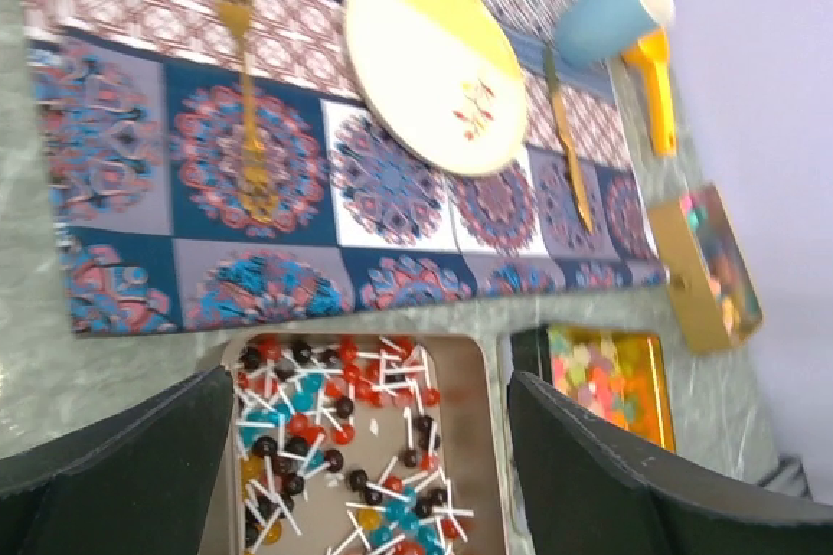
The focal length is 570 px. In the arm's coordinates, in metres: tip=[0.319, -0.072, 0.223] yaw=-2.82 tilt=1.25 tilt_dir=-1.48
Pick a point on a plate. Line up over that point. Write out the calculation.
Plate: at (437, 67)
Going straight down, the gripper lands at: (170, 434)
Offset right in the picture ≈ 0.185 m
Offset up in the picture ≈ 0.330 m
Picture right, in the arm's axes = (cos(yaw), sin(yaw)) = (cos(-2.82), sin(-2.82)) = (-0.949, -0.316)
Picture up, in the arm's axes = (-sin(yaw), cos(yaw)) = (0.316, -0.949)
Move = offset right * picture right + offset up * picture up = 0.185 * (-0.949, -0.316) + 0.330 * (0.316, -0.949) = (-0.071, -0.372) m
New position = tip + move = (0.319, -0.072) + (-0.071, -0.372) = (0.248, -0.444) m
Length of the move = sqrt((-0.071)^2 + (-0.372)^2) = 0.379 m
Lined up to begin with (within 0.02 m)? 0.379 >= 0.02, so no
